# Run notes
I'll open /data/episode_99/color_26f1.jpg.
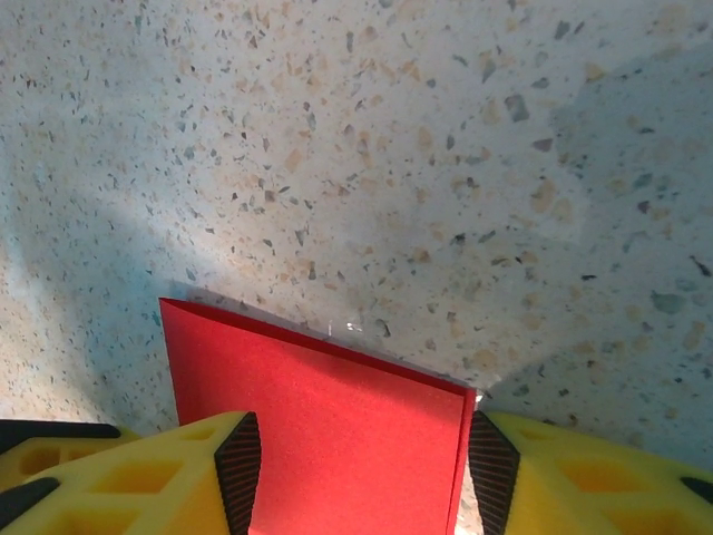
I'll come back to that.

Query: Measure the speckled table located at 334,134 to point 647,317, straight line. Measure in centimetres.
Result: ~6.8 centimeters
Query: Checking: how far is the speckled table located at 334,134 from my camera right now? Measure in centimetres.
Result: ~9.3 centimeters
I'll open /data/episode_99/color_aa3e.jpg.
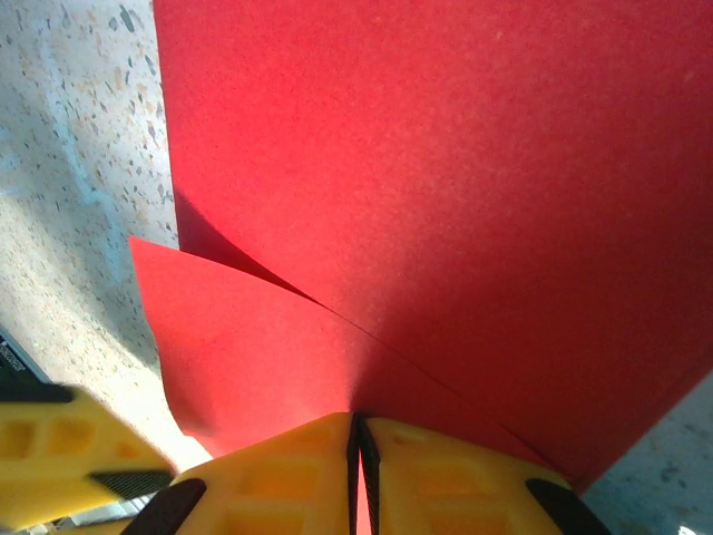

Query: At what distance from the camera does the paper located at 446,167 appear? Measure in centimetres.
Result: ~5.7 centimeters
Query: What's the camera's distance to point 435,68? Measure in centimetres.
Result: ~5.2 centimeters
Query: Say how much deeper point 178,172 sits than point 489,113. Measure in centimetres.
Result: ~4.6 centimeters
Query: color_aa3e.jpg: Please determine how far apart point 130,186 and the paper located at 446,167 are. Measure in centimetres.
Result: ~9.2 centimeters
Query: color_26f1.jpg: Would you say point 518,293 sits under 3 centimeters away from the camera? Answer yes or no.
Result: No
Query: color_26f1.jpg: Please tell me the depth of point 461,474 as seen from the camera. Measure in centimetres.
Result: ~9.7 centimeters
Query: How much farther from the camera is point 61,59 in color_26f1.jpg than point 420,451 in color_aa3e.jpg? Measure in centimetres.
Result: 6.3 centimeters
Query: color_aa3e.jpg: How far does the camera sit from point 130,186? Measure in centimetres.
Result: ~11.4 centimeters
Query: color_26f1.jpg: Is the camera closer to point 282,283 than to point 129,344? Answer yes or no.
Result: Yes
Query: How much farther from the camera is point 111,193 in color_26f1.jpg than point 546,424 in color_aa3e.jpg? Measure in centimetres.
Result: 7.4 centimeters
